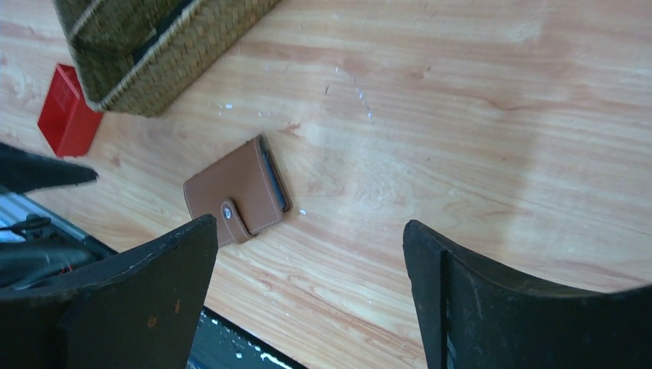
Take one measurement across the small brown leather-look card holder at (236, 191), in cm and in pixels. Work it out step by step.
Real size ≈ 7.8 cm
Opposite edges: (218, 160), (259, 232)
Size in pixels = √((259 - 218)² + (232 - 160)²) = 83 px
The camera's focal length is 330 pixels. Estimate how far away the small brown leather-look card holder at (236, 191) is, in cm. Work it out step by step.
Depth = focal length × real size / size in pixels = 330 × 7.8 / 83 = 31.0 cm
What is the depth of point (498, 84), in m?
0.21
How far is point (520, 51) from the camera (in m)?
0.20
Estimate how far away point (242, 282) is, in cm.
32.4
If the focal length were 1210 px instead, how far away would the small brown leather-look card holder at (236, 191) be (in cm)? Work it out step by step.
Depth = focal length × real size / size in pixels = 1210 × 7.8 / 83 = 113.7 cm
